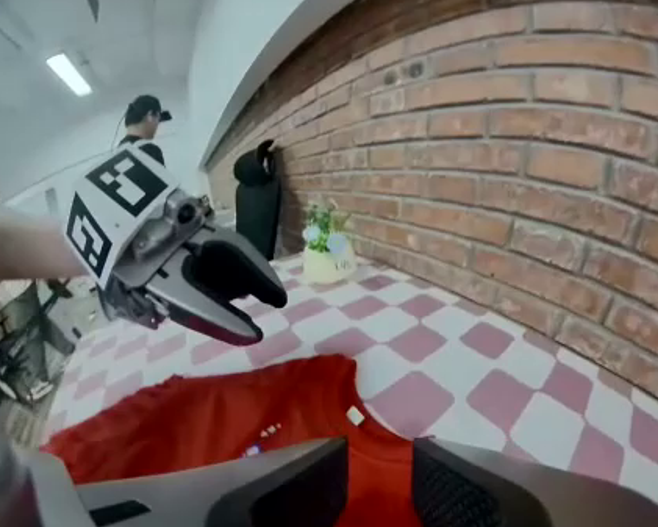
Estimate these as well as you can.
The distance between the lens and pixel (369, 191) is 60.5 centimetres.
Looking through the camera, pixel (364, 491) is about 13.2 centimetres away.
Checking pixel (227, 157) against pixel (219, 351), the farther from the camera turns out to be pixel (227, 157).
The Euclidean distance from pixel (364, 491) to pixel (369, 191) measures 60.3 centimetres.
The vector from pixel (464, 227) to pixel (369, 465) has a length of 40.1 centimetres.
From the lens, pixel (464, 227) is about 38.8 centimetres away.
